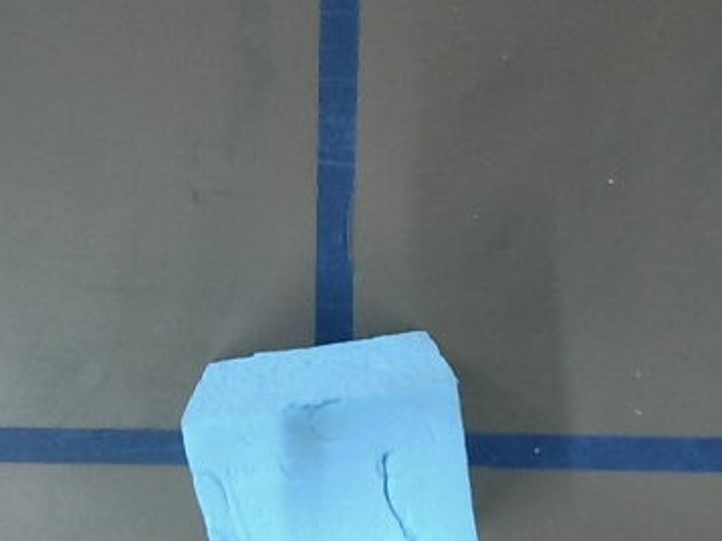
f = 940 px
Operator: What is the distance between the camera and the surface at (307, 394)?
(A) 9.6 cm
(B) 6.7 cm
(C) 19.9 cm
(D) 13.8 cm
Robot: C
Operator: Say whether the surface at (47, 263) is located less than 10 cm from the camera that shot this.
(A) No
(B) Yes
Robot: A
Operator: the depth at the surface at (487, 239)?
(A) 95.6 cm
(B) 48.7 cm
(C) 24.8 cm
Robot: C
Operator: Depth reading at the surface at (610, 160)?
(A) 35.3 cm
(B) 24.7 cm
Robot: B
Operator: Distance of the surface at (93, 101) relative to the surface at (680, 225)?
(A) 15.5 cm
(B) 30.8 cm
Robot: A
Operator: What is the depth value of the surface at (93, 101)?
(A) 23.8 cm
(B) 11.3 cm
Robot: A
